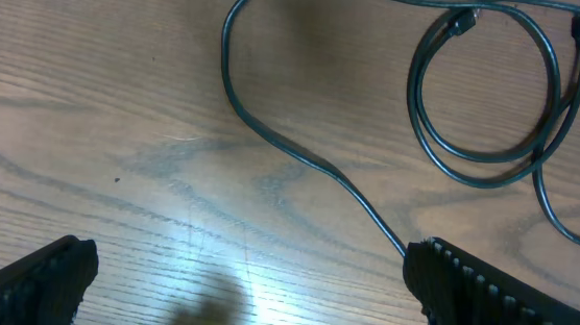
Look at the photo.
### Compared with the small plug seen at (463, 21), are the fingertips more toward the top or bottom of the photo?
Bottom.

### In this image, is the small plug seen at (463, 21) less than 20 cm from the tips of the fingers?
No.

